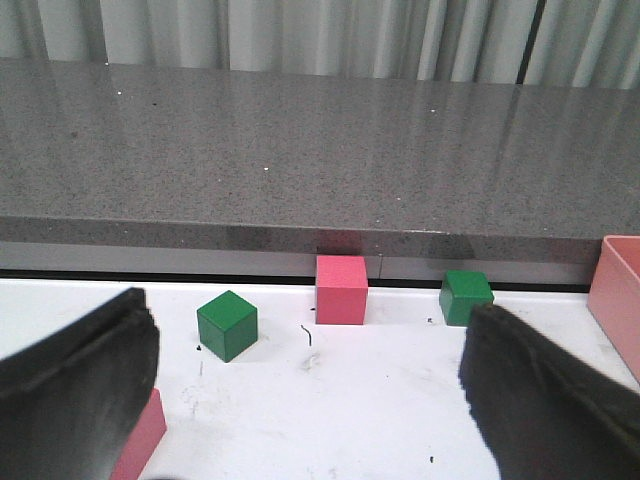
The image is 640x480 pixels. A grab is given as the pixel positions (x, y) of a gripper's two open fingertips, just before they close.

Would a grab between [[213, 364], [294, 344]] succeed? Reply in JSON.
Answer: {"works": false, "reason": "slips"}

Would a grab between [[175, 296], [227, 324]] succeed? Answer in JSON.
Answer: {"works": false, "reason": "finger_hits_object"}

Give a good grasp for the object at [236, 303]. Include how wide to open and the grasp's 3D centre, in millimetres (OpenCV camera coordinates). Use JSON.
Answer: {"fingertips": [[201, 348], [259, 317]], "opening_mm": 76, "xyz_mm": [-100, 129, 553]}

